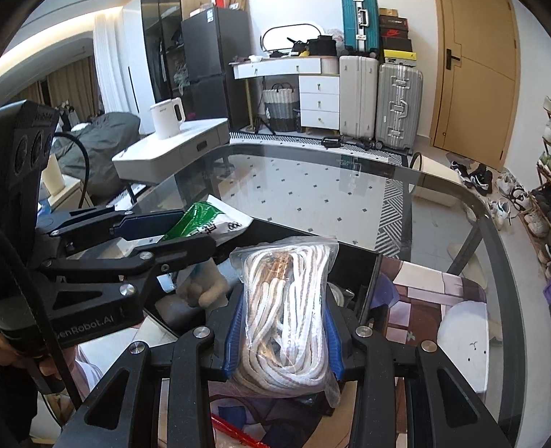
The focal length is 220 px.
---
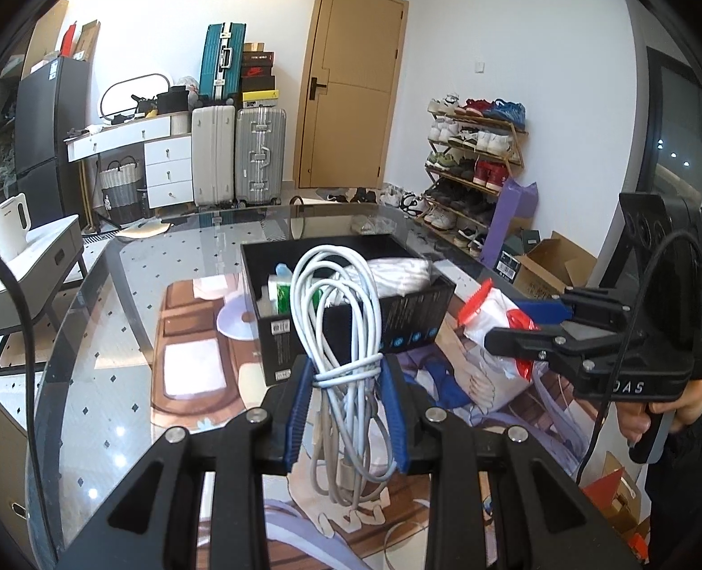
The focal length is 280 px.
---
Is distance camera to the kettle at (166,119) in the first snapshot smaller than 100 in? yep
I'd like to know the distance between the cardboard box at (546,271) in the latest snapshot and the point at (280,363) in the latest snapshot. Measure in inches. 51.7 in
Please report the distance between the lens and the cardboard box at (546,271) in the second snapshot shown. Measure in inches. 41.9 in
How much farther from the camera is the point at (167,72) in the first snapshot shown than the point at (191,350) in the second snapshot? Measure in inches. 70.7 in
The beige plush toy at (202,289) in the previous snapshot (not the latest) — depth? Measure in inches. 5.9 in
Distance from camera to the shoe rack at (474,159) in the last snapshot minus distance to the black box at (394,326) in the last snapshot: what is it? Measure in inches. 52.0 in
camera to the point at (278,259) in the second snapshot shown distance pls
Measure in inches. 10.9 in
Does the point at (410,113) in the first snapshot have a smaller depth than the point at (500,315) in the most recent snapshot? nope
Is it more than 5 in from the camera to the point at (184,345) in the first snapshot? nope
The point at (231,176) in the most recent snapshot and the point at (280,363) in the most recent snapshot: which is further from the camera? the point at (231,176) in the most recent snapshot
